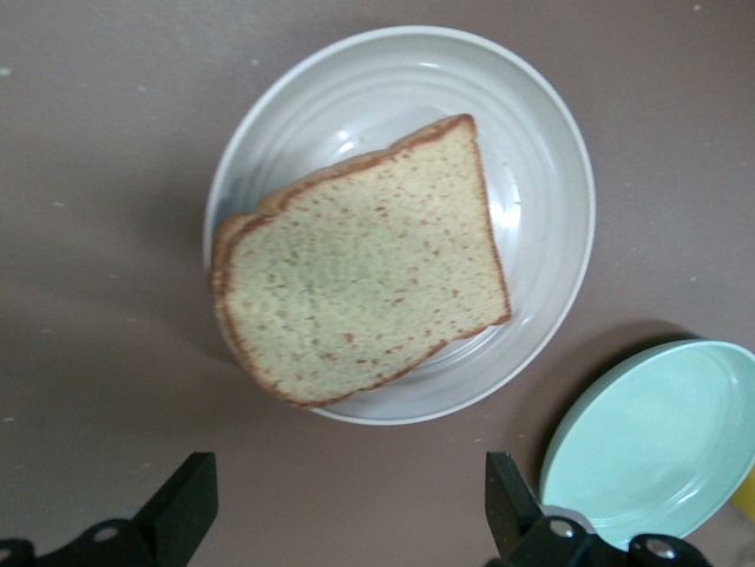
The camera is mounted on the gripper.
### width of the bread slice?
Approximately 14.1 cm.

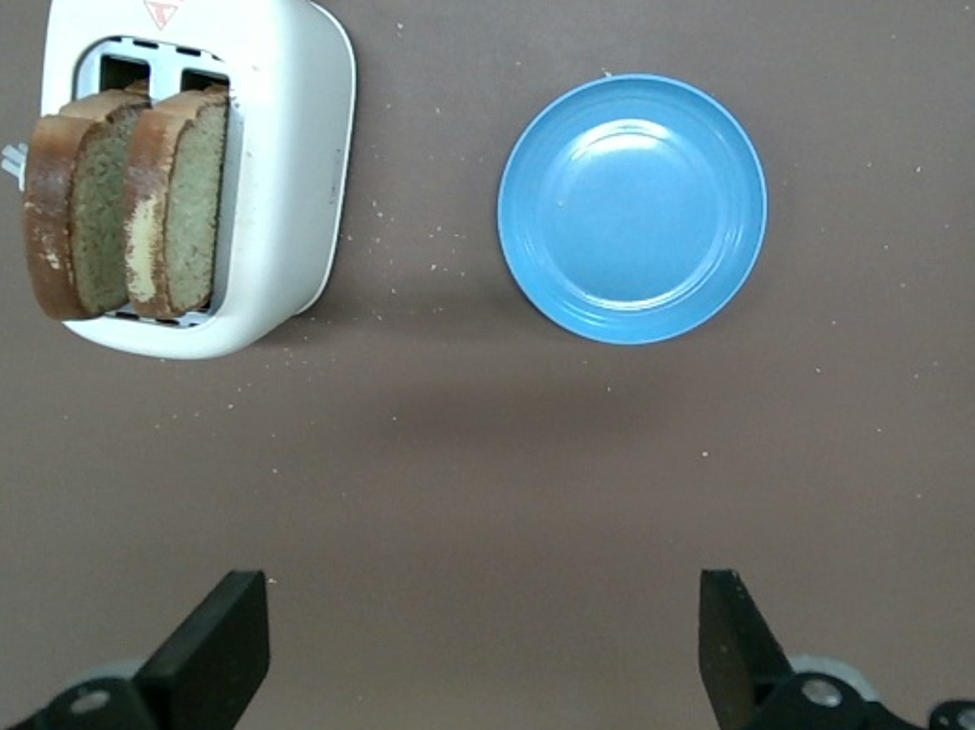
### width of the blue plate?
Approximately 19.8 cm.

